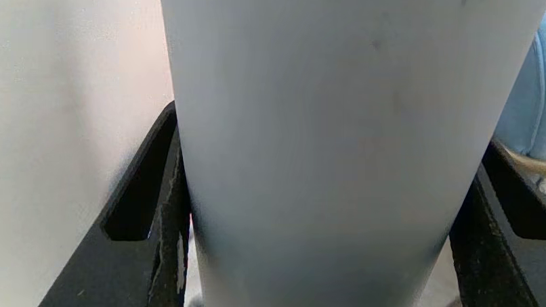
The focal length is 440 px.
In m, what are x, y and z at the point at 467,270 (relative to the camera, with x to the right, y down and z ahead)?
(0.041, 0.025, 0.096)

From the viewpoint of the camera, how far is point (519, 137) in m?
0.593

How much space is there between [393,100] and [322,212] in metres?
0.025

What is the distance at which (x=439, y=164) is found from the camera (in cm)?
7.3

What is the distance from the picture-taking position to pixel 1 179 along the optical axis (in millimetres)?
135

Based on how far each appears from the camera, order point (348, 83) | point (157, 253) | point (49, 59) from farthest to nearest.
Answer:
1. point (49, 59)
2. point (157, 253)
3. point (348, 83)

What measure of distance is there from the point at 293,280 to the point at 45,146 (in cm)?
9.6

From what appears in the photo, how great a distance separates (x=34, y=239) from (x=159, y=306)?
102 mm

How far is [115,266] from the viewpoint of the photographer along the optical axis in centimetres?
7.6

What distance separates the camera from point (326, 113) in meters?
0.063

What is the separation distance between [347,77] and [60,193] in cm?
13.0

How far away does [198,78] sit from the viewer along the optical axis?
0.228 feet

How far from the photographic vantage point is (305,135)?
0.216ft

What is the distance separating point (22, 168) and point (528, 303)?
0.138 m

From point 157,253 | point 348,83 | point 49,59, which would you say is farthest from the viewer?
point 49,59

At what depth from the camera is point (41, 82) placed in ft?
0.421

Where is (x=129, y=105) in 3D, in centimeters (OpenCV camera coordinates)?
(-5.9, -2.0, 18.0)

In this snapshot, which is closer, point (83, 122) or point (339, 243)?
point (339, 243)

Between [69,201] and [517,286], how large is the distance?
0.142 metres

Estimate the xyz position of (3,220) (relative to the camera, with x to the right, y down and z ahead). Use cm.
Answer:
(-8.8, 2.2, 14.3)

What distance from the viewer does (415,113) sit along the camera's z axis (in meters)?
0.063

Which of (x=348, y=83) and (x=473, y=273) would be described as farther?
(x=473, y=273)
